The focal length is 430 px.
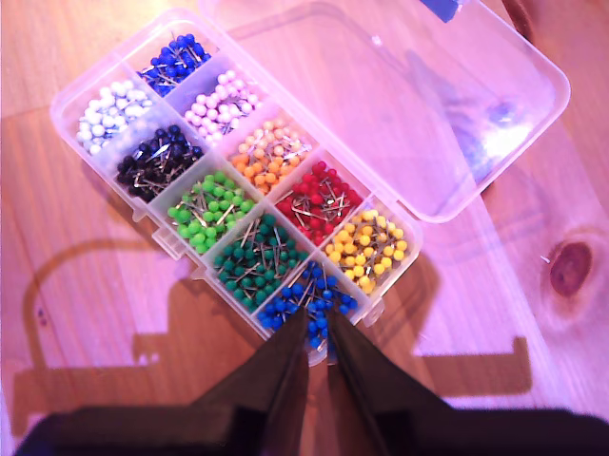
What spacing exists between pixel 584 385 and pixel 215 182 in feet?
0.509

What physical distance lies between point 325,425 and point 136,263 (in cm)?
8.9

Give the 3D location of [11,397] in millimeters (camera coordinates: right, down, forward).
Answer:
(-100, 56, 144)

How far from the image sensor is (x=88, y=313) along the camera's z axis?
0.498 feet

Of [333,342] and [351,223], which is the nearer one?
[333,342]

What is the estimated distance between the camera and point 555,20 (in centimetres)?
19.1

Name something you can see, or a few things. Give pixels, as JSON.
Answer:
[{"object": "blue pinheads", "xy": [304, 304]}]

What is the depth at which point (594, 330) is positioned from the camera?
0.539ft

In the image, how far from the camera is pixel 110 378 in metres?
0.148

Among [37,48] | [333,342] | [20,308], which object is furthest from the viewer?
[37,48]

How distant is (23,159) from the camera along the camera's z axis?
16.1 cm

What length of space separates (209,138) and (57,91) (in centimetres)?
6.5

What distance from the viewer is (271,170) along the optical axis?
158mm

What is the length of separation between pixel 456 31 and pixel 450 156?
5.7 cm

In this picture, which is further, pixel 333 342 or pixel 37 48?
pixel 37 48

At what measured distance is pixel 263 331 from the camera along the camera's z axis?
14.8cm

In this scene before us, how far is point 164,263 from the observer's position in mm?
157

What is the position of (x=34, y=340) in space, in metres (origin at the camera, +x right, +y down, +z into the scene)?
(-0.095, 0.038, 0.149)
